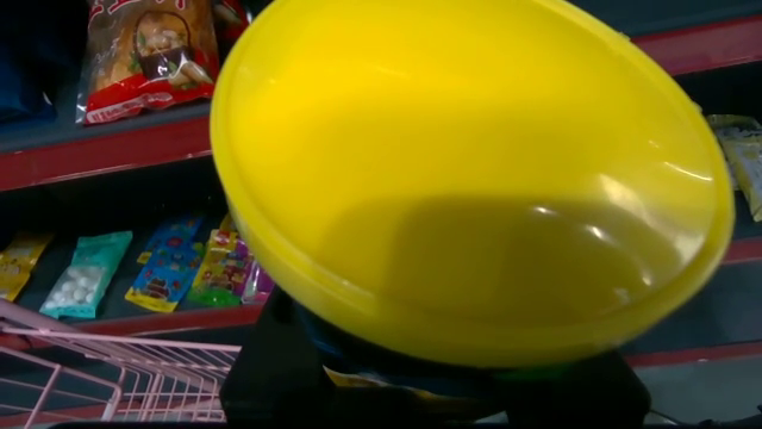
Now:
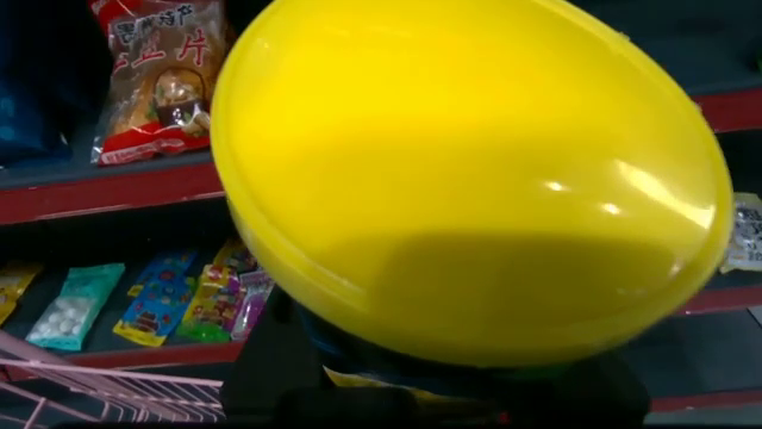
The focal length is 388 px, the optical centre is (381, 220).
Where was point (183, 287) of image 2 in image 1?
[192, 253]
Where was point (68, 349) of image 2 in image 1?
[83, 317]
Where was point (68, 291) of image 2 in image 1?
[78, 260]
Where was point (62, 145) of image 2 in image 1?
[46, 106]
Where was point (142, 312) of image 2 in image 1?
[152, 279]
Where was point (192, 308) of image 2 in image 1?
[201, 273]
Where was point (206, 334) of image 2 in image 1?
[217, 298]
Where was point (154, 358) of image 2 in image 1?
[165, 323]
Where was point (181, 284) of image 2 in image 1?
[189, 249]
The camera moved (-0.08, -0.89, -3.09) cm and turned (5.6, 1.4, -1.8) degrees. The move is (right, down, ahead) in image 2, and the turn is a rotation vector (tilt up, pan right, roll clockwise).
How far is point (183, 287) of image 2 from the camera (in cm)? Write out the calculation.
Match in image 1: (192, 253)
Lens distortion: small
Corrected for the turn = (192, 253) rotated by (-5.6, -1.4, 1.8) degrees = (176, 286)
Shift in x = 176 − 183 = -7 px, too small to triangulate
Estimated depth ≈ 80.3 cm
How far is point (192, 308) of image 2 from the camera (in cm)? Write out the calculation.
Match in image 1: (201, 273)
Lens distortion: small
Corrected for the turn = (201, 273) rotated by (-5.6, -1.4, 1.8) degrees = (184, 307)
Shift in x = 184 − 192 = -8 px, too small to triangulate
Estimated depth ≈ 75.8 cm
